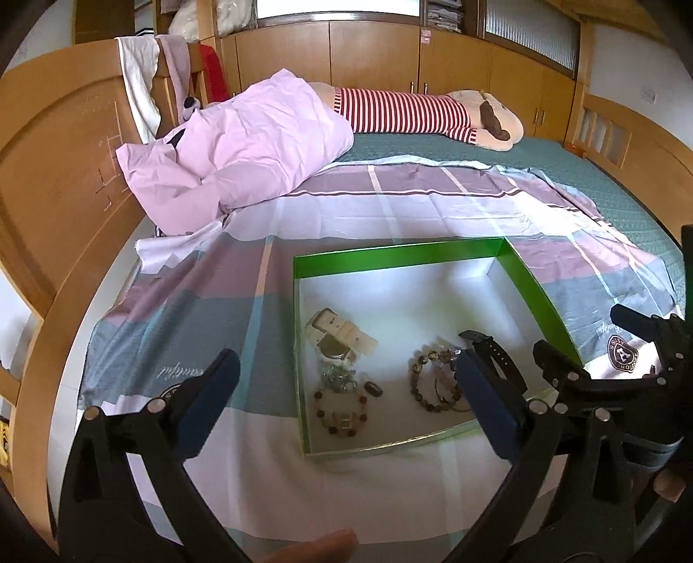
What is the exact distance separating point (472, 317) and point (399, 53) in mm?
1108

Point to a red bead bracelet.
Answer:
(341, 412)

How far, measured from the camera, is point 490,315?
0.311m

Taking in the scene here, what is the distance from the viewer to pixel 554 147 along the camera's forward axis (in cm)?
99.3

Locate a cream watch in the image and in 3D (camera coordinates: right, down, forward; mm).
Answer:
[339,336], at (-6, 55, 239)

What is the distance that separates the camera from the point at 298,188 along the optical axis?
55.3 cm

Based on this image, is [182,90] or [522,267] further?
[182,90]

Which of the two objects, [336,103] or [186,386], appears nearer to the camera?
[186,386]

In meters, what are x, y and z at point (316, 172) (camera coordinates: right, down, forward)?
(-0.069, -0.239, 0.585)

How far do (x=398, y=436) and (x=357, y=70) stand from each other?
119.5cm

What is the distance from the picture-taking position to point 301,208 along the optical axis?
1.622ft

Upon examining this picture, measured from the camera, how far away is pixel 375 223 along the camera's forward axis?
0.457m

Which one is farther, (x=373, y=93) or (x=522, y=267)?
(x=373, y=93)

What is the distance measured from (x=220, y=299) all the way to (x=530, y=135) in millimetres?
1649

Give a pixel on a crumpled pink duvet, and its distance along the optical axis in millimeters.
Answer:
[242, 143], 466 millimeters

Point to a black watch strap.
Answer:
[494,355]

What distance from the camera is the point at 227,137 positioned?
0.460m

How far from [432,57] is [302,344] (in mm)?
1234

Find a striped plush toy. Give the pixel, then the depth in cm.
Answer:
[416, 115], 81.8 cm

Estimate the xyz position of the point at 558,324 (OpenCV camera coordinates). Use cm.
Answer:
(23.1, 5.3, 21.8)

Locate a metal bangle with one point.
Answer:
[435,383]

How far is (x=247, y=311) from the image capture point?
0.326m

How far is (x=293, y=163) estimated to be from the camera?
51.4 centimetres
